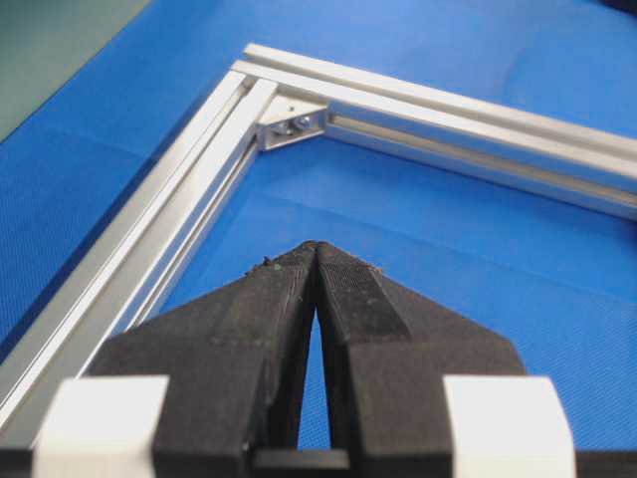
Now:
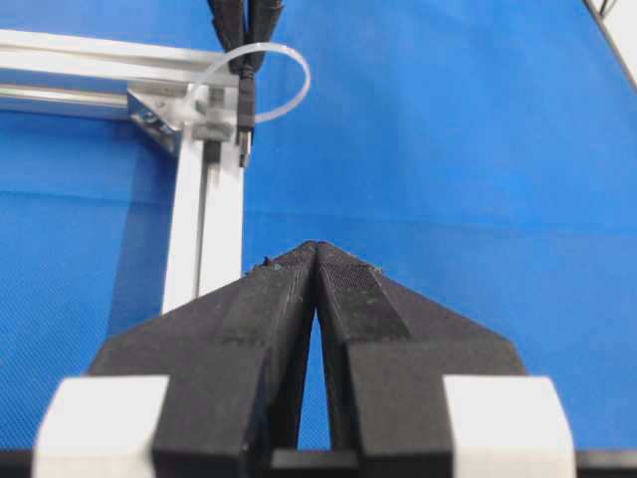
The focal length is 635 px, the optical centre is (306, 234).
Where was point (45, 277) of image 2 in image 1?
[585, 378]
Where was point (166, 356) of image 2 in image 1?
on the gripper
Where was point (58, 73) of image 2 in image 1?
[596, 168]
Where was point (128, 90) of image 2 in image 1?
out of view
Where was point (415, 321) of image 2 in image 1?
on the gripper
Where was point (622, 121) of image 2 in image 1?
out of view
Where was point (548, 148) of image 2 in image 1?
out of view
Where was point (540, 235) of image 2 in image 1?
out of view
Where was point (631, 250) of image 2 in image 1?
out of view
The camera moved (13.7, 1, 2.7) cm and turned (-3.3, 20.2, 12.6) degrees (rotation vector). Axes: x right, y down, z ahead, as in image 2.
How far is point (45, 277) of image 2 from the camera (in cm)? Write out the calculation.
Same point in image 1: (585, 378)
Lens distortion: small
Corrected for the turn = (585, 378) rotated by (3.3, -20.2, -12.6) degrees = (363, 294)
Shift in x = 363 - 45 = 318 px
Pixels from centre = 363 - 306 = 57 px
Depth = (focal length * move right - pixels from centre * move ahead) / shift = (635 * 13.7 - 57 * 2.7) / 318 = (8699.5 - 153.9) / 318 = 8545.6 / 318 = 26.9 cm
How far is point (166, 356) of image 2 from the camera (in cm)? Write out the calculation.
Same point in image 1: it moves with the camera, so can't triangulate
Depth by eye ≈ 7.4 cm
